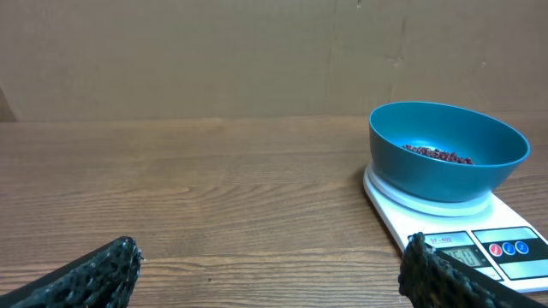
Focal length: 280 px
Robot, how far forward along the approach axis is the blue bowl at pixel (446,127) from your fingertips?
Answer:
About 30.1 centimeters.
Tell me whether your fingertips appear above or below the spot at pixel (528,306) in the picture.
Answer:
The fingertips appear above the spot at pixel (528,306) in the picture.
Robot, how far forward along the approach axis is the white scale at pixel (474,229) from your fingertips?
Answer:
About 16.2 centimeters.
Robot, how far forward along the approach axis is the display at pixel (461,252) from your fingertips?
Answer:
About 13.5 centimeters.
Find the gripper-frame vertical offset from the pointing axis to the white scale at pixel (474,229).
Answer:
Shift 13.2 centimeters down.
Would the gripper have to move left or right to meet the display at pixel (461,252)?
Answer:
For the display at pixel (461,252), it's right.
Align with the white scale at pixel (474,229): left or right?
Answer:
It's right for the white scale at pixel (474,229).
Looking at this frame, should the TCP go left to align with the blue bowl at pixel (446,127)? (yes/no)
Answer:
no
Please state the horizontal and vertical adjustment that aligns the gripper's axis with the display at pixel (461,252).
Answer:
The alignment correction needed for the display at pixel (461,252) in the gripper frame is 18.7 centimeters right and 13.8 centimeters down.
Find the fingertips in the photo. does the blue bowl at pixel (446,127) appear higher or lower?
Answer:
The blue bowl at pixel (446,127) is higher in the photo.
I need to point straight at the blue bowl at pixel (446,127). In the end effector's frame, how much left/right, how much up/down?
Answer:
Move the gripper 24.4 centimeters right and 6.7 centimeters down.
